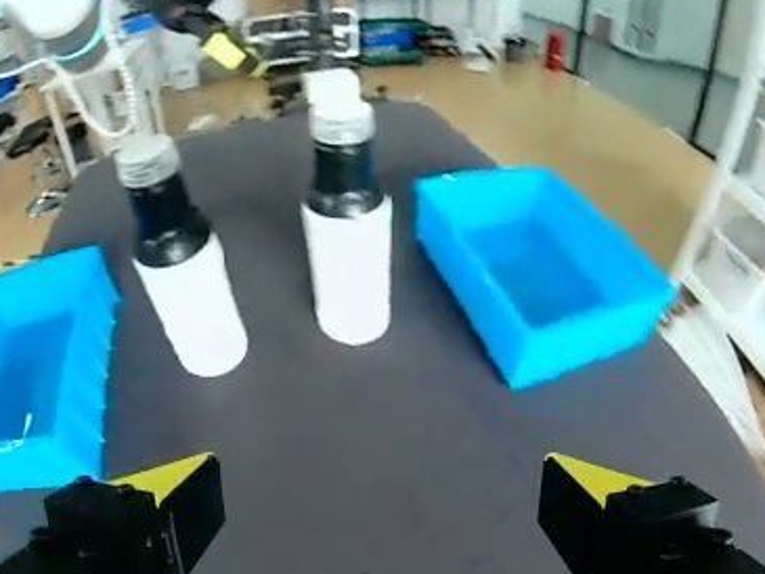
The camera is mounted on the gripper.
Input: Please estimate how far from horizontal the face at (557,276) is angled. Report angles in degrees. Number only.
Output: 2
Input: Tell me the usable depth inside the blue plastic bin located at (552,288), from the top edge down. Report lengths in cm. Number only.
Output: 7
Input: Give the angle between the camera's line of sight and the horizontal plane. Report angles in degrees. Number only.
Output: 43
